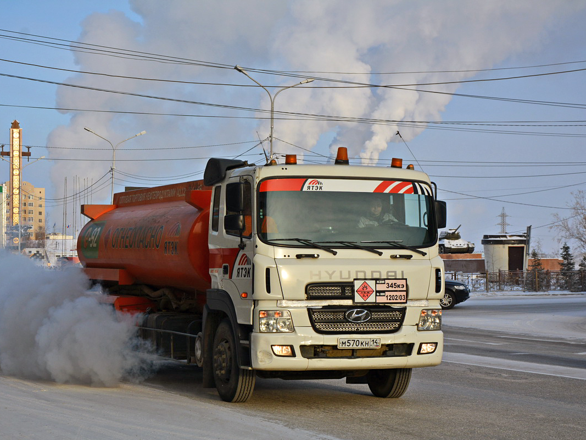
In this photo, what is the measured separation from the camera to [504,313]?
25910mm

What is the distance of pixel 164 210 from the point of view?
10.6 metres

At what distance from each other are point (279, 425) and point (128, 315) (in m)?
4.51

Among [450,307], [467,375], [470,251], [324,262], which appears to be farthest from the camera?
[470,251]

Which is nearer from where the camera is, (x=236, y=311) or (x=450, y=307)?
(x=236, y=311)

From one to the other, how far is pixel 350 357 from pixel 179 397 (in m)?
2.39

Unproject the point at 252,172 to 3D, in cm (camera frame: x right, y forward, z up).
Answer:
(-43, 789, 51)

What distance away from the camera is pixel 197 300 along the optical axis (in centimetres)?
1023

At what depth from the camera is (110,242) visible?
11.9 meters

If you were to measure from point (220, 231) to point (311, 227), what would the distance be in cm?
134

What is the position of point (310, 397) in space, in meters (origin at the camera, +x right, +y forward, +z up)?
(0.21, 8.89, -2.17)

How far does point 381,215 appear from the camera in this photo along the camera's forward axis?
26.1ft

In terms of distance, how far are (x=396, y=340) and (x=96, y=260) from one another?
6.56m

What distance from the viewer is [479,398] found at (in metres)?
8.86

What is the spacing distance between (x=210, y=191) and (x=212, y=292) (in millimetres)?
1511

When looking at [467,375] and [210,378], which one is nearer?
[210,378]

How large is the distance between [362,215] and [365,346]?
1393 millimetres

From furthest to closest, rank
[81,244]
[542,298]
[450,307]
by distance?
[542,298]
[450,307]
[81,244]

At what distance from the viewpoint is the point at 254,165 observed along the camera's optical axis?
26.6 ft

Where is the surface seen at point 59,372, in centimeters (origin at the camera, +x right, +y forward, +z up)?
(-316, 982, -206)

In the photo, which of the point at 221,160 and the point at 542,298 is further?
the point at 542,298

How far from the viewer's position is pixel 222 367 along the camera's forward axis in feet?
27.3

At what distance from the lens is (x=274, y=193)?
7729mm
